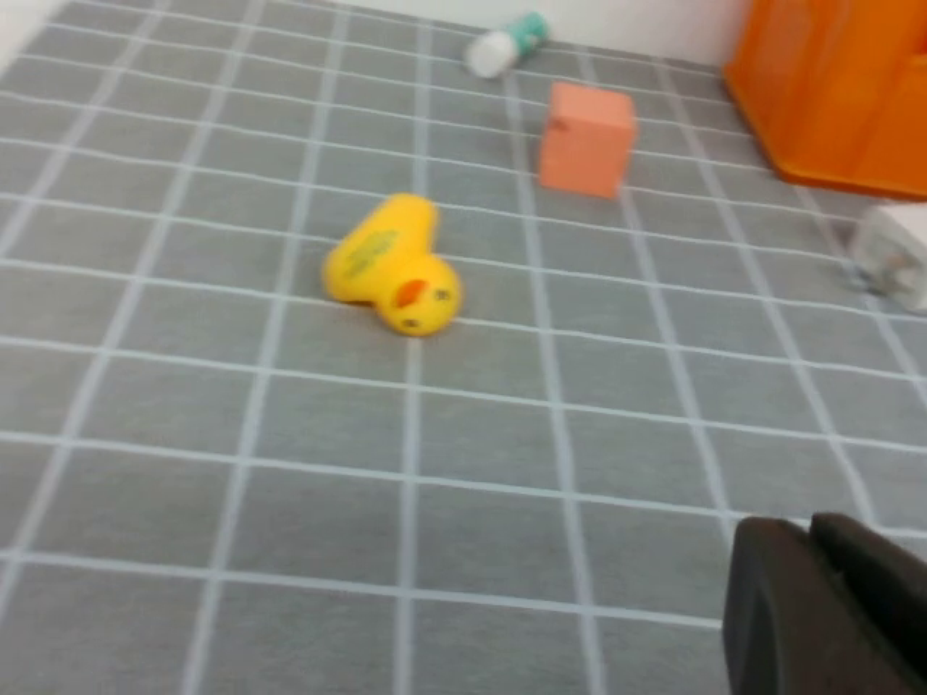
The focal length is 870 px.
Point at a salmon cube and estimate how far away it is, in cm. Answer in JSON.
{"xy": [587, 138], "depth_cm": 38.4}
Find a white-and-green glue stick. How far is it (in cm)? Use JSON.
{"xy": [506, 44], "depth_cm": 47.9}
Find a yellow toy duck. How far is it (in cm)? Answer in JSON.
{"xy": [393, 270], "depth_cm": 28.8}
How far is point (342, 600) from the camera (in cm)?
22.3
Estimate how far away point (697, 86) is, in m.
0.519
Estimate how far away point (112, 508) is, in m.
0.233
